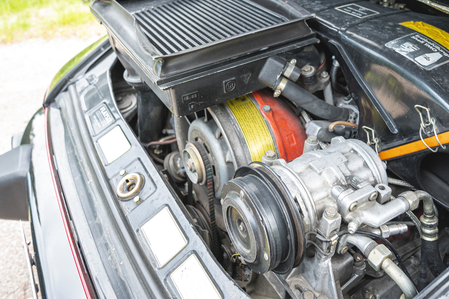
> How far back from the lens is the metal clamp at 426,126? [inches] Number only.
29.4
> Is it more than 35 in from the camera to the spot at 283,225? Reply YES or NO.
NO
> how far away is the metal clamp at 426,126 from the spot at 72,173
[inches] Number only.
24.9
> From this vantage point, how far off is the spot at 272,210? [inches] Number only.
26.3
> Estimate depth: the spot at 72,173. [inches] Number only.
37.6
> Depth of the spot at 175,274 from the viewer? [inches] Number only.
29.0
